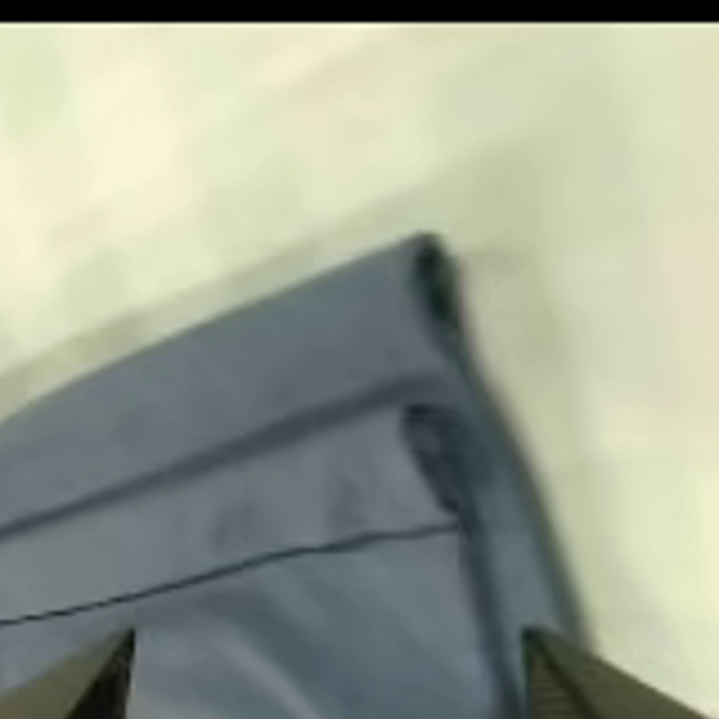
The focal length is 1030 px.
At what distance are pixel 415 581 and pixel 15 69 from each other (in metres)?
0.187

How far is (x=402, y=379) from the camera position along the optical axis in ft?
0.764

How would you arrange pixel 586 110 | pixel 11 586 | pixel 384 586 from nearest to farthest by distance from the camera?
pixel 586 110, pixel 384 586, pixel 11 586

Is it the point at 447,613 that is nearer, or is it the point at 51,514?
the point at 447,613

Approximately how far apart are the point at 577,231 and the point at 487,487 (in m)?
0.063

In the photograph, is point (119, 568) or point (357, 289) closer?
point (357, 289)

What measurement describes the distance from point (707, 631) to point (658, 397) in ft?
0.161

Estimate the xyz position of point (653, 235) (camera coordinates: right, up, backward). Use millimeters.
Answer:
(51, 21, -186)

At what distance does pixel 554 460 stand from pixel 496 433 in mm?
14

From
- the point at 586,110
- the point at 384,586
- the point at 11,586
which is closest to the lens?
the point at 586,110

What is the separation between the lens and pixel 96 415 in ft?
1.032

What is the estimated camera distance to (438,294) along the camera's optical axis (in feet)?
0.727

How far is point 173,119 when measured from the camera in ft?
0.867

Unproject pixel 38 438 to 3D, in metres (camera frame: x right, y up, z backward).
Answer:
(-0.107, -0.026, -0.339)

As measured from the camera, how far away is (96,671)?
16.5 centimetres

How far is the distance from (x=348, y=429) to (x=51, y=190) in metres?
0.129

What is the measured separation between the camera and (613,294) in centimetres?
19.5

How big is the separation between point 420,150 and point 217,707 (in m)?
0.182

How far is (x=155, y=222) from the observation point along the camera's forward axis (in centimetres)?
28.3

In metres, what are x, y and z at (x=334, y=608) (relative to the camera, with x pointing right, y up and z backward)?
(-0.007, -0.067, -0.272)

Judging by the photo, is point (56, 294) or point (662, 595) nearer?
point (662, 595)

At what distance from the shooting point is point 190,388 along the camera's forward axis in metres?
0.281

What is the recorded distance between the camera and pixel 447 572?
242mm
